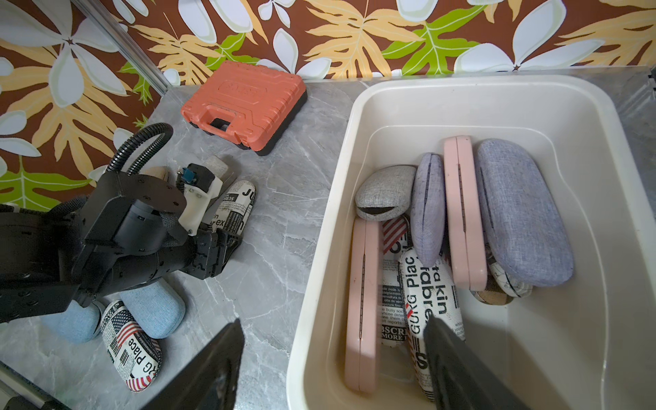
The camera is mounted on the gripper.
[INFO] finger alignment to the storage box seen at 461,83: right by 141 mm; up by 86 mm
[INFO] depth of the storage box seen at 461,83: 244 mm
[INFO] the lavender case seen at 521,213 fingertip range: 219 mm
